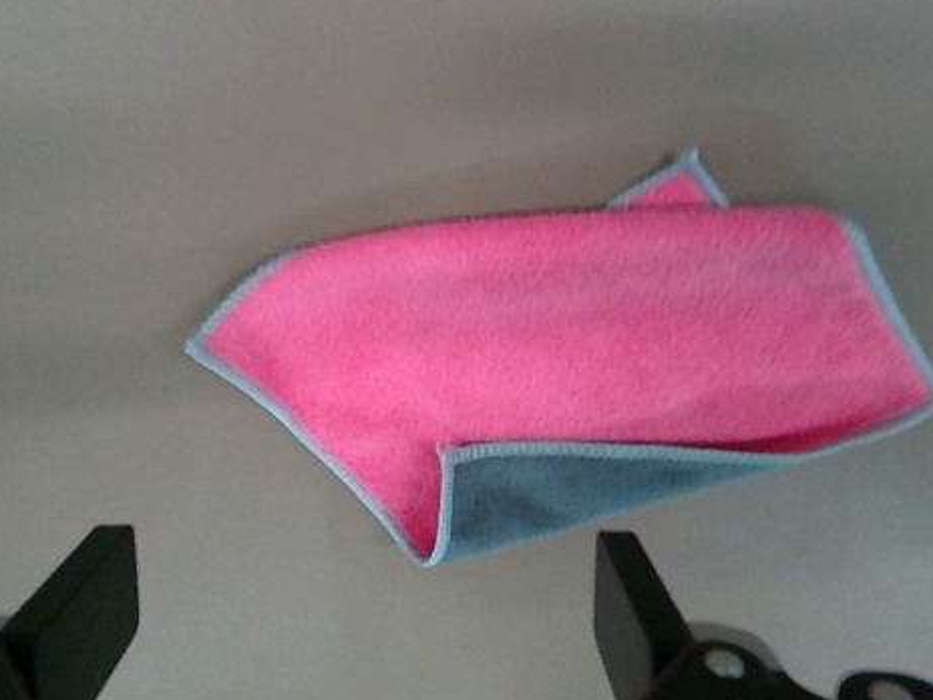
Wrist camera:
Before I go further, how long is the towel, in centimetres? 24.9
